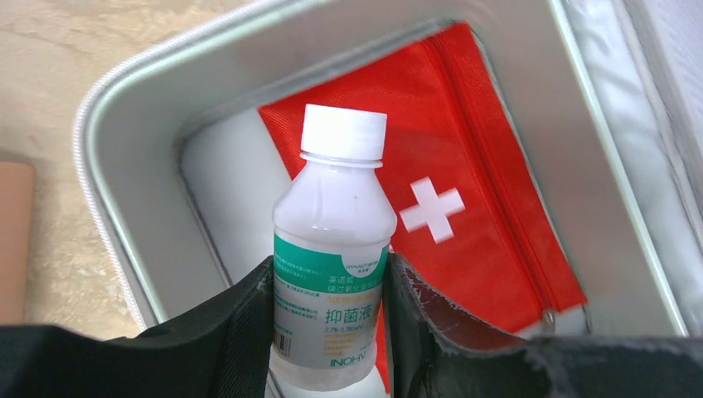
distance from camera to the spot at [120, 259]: 14.8 centimetres
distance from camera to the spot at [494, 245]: 20.8 centimetres
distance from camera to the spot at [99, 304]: 23.1 centimetres
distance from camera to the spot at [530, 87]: 18.8 centimetres
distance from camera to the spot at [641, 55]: 14.5 centimetres
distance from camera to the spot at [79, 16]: 22.6 centimetres
